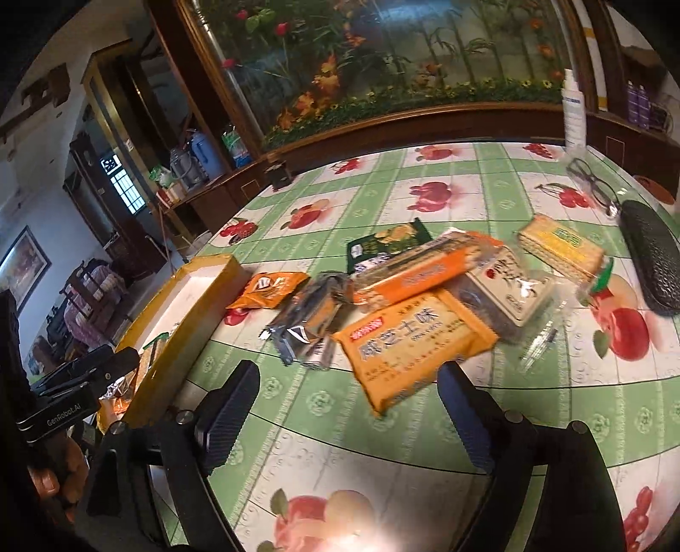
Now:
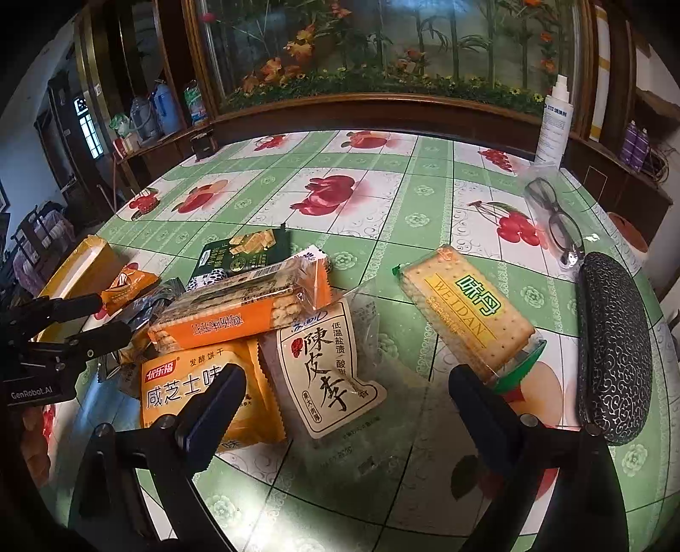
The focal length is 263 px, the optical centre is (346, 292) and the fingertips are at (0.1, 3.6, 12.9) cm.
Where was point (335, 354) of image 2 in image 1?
[518, 269]
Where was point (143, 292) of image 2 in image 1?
[300, 286]
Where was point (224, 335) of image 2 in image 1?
[429, 283]
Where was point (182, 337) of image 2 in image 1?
[391, 292]
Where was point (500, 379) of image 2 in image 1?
[596, 281]
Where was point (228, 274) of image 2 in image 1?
[391, 255]
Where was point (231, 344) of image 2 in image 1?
[431, 291]
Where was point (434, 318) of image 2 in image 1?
[548, 256]
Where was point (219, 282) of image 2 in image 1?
[393, 258]
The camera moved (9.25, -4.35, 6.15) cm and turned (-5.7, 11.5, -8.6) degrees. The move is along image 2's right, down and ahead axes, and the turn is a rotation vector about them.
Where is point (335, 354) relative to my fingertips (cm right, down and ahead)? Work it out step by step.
In image 1: (518, 269)
Lens distortion: too large to triangulate
Depth by eye ≈ 11.0 cm
Right of the camera = (x − centre x) × depth ÷ focal length = (335 − 346) × 11.0 ÷ 263 = -0.5 cm
Down from the camera = (y − centre y) × depth ÷ focal length = (354 − 292) × 11.0 ÷ 263 = 2.6 cm
From the fingertips = (right, down, depth) − fingertips = (-0.5, 2.6, 11.0) − (0.1, 3.6, 12.9) = (-0.6, -1.0, -1.9) cm
Between the fingers? maybe
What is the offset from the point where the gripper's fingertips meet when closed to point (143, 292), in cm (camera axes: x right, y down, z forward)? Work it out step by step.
In image 1: (300, 286)
Lens distortion: too large to triangulate
Depth by eye ≈ 19.4 cm
Right of the camera ≈ -19.4 cm
Down from the camera ≈ 0.0 cm
From the fingertips = (right, down, depth) − fingertips = (-19.4, 0.0, 19.4) − (0.1, 3.6, 12.9) = (-19.5, -3.6, 6.5) cm
Between the fingers? no
